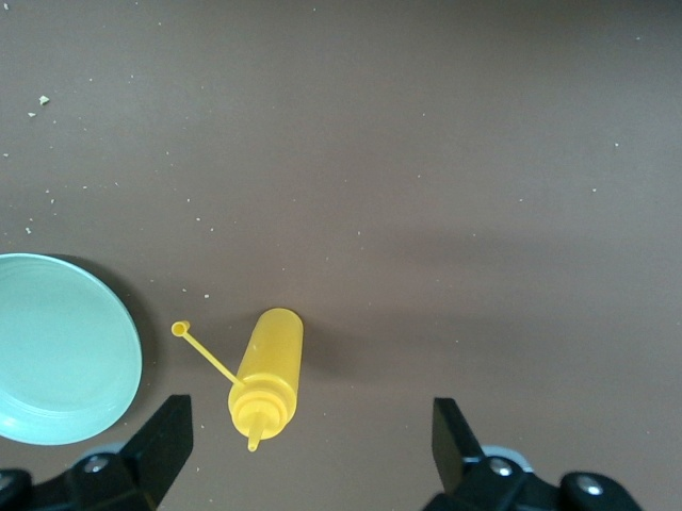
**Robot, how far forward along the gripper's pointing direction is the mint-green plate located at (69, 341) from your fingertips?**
The mint-green plate located at (69, 341) is 0.246 m ahead.

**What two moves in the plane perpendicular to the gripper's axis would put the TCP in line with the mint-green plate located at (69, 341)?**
In gripper coordinates, pointing the fingers straight at the mint-green plate located at (69, 341) calls for a shift of 0.263 m to the left and 0.053 m down.

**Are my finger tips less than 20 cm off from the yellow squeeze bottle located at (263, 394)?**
Yes.

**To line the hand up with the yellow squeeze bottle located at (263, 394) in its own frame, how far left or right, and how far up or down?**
To line the gripper up with the yellow squeeze bottle located at (263, 394) in its own frame, it should move 0.042 m to the left and 0.045 m down.

